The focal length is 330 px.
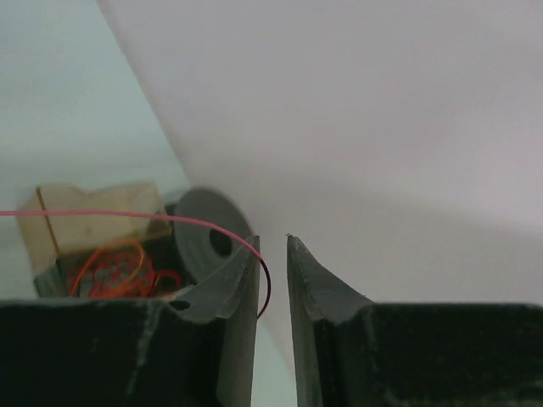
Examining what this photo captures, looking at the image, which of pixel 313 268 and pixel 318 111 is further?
pixel 318 111

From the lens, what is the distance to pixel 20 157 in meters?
0.41

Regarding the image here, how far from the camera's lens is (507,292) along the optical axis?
491mm

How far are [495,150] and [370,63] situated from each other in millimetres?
216

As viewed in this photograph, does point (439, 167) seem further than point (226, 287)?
Yes

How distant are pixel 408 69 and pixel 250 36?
261 millimetres

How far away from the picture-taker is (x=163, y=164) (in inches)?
24.20

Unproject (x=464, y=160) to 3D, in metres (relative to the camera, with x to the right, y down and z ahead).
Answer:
(0.272, -0.065, 0.474)

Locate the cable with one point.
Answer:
(128, 214)

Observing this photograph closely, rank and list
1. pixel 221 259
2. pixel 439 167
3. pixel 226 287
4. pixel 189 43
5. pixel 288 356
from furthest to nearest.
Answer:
pixel 288 356
pixel 189 43
pixel 221 259
pixel 439 167
pixel 226 287

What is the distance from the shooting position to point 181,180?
637 mm

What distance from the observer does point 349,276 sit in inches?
22.95

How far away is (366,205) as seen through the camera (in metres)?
0.54

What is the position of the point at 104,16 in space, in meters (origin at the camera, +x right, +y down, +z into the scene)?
(-0.338, -0.375, 0.649)

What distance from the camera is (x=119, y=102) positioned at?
58.6 cm

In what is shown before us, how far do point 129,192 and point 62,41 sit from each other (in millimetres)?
278

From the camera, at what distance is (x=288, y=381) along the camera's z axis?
25.36 inches

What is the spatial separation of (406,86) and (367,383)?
51.8cm
